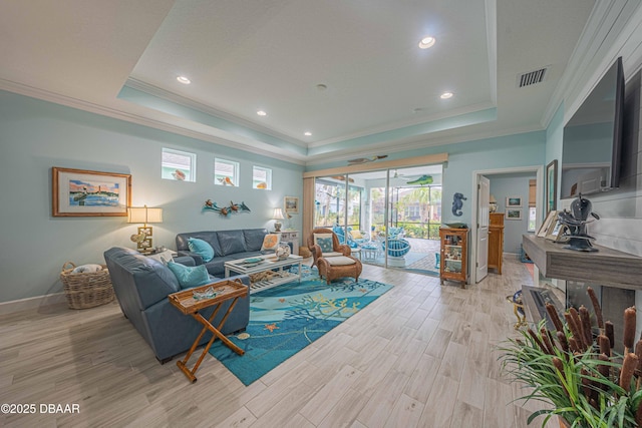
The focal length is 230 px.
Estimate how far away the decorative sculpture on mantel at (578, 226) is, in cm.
154.1
